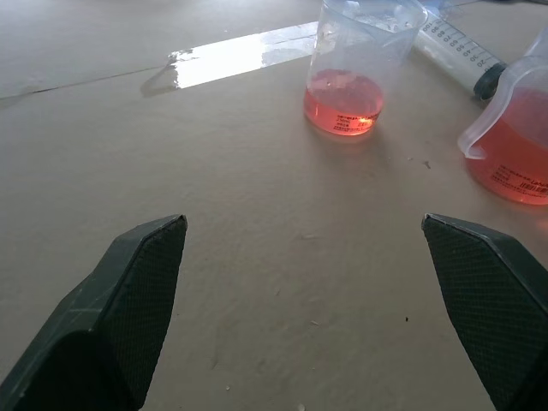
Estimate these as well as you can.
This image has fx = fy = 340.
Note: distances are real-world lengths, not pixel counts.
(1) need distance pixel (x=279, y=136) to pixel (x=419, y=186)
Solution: Somewhere around 0.109m.
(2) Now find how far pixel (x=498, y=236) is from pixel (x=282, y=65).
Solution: approx 0.292m
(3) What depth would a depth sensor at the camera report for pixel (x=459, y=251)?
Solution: Its depth is about 0.084m.
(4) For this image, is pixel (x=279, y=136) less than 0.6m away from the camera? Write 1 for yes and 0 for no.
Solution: 1
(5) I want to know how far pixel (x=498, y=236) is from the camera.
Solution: Depth: 0.075m.
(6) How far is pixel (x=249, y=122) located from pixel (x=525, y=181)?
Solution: I get 0.198m.
